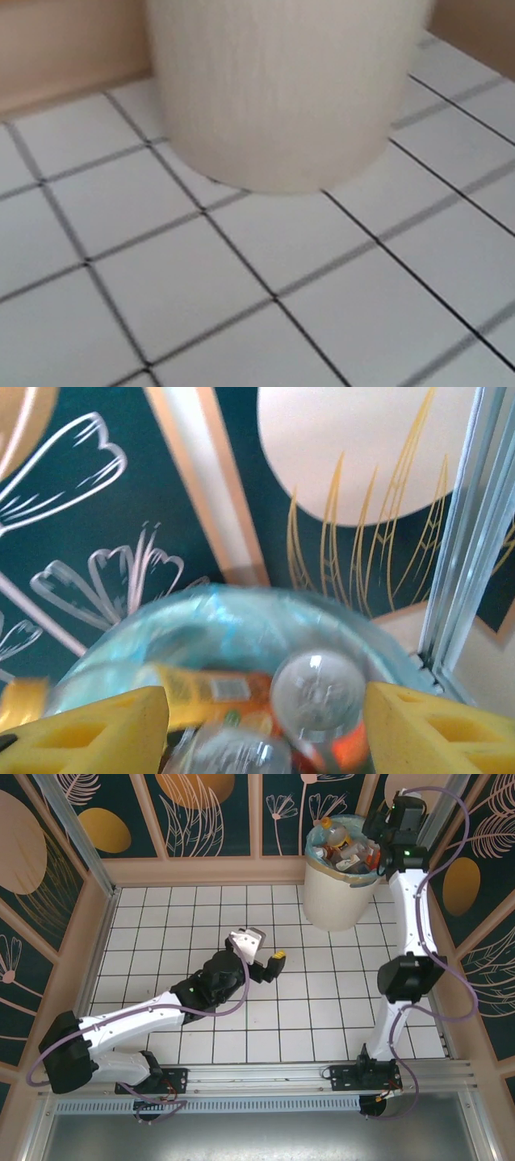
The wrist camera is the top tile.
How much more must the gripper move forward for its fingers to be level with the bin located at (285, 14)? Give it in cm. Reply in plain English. Depth-wise, along the approach, the bin located at (285, 14) lies in front of the fingers by 32.7 cm.
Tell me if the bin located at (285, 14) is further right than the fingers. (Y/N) Y
